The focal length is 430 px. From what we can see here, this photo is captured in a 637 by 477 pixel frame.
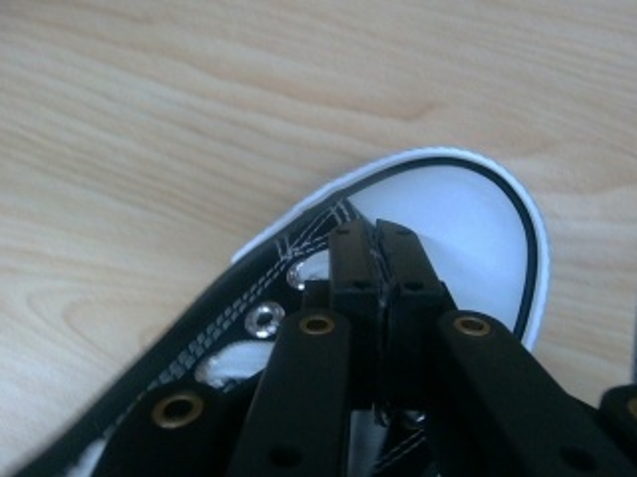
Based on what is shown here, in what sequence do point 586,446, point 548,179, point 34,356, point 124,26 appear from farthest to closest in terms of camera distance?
1. point 124,26
2. point 548,179
3. point 34,356
4. point 586,446

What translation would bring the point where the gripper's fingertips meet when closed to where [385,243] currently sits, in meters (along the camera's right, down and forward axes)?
(0.006, -0.005, -0.006)

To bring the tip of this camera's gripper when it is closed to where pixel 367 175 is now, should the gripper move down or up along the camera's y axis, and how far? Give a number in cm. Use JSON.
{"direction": "up", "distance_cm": 3.1}

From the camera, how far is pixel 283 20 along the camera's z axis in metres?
0.20

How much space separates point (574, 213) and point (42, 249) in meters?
0.21

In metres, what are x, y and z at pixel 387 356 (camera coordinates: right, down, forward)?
(0.013, 0.023, 0.083)

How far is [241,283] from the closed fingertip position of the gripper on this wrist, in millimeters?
37

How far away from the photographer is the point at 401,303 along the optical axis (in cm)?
8.1

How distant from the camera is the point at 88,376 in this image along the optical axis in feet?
0.50

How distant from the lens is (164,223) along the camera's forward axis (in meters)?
0.17

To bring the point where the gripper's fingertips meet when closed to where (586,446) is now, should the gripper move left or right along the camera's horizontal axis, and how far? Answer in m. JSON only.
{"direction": "right", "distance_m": 0.020}

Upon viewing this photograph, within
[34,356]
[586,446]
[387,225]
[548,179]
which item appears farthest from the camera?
[548,179]

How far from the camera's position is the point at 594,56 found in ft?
0.64

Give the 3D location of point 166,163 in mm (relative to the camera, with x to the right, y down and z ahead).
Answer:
(-62, -30, 176)

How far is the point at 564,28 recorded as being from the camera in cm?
20.0

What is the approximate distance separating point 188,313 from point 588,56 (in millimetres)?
205

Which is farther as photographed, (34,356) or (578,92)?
(578,92)

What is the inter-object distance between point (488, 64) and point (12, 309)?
218 millimetres

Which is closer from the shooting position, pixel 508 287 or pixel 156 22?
pixel 508 287

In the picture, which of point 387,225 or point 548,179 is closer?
point 387,225

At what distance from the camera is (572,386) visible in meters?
0.15

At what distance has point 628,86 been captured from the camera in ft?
0.62

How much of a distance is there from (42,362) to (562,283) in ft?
0.63

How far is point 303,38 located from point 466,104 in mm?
79

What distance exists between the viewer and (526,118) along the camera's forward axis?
185 mm

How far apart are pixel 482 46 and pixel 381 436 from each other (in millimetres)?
179

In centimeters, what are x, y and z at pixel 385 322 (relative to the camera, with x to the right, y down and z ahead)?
(1.3, 1.6, 8.4)
